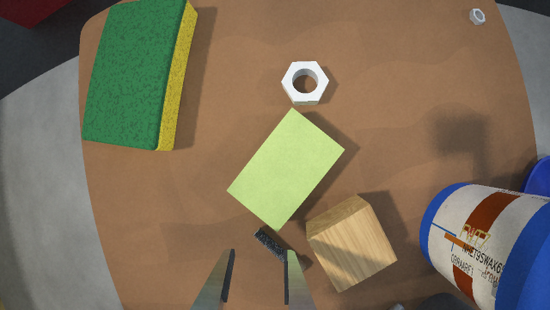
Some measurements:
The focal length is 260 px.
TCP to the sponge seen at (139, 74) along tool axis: 7.1cm
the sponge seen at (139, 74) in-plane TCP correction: 8.3cm to the left, then 7.6cm up
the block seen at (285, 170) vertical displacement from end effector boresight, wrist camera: 2.2cm up
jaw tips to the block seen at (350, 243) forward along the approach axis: 1.0cm
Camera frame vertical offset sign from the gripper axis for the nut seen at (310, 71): up
